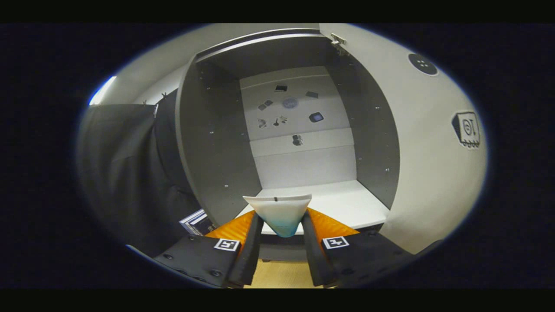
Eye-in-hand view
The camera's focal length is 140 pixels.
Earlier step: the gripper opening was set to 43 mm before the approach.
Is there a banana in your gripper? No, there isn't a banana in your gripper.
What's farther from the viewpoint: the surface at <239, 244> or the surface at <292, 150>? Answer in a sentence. Of the two, the surface at <239, 244> and the surface at <292, 150>, the farther is the surface at <292, 150>.
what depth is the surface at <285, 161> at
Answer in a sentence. The surface at <285, 161> has a depth from the camera of 52.8 centimeters.
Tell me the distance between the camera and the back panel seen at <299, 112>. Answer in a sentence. The distance between the lens and the back panel seen at <299, 112> is 48.8 centimeters.
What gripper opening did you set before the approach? 43 mm
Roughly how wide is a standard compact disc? About 12 cm
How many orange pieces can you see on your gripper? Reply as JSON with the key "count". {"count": 2}
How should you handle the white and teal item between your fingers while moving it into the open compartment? Keep a steady, gentle grip and move slowly so it doesn't slip or hit the side walls.
